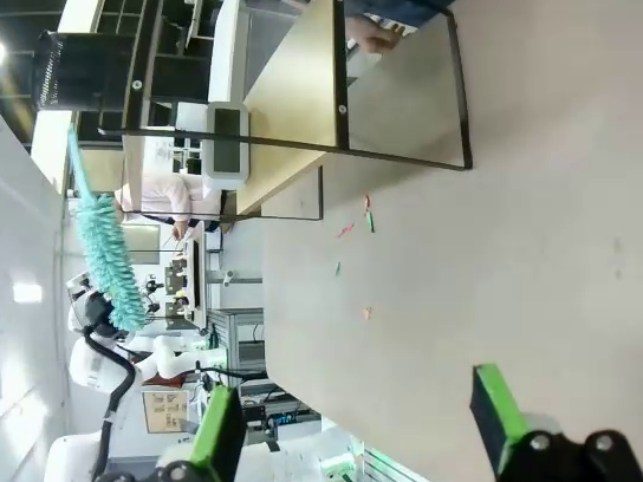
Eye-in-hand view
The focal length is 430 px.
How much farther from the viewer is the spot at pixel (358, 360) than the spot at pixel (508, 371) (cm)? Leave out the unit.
41.8
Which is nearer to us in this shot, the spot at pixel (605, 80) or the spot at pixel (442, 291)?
spot at pixel (605, 80)
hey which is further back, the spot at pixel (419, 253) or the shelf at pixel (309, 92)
spot at pixel (419, 253)
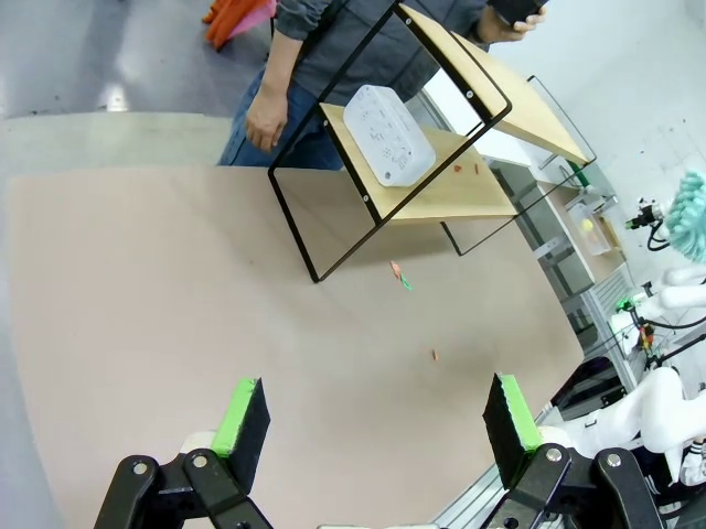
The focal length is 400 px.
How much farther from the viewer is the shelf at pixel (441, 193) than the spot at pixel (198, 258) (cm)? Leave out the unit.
9.9
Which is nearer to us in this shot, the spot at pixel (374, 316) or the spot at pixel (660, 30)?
spot at pixel (374, 316)
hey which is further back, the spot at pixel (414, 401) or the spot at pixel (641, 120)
spot at pixel (641, 120)
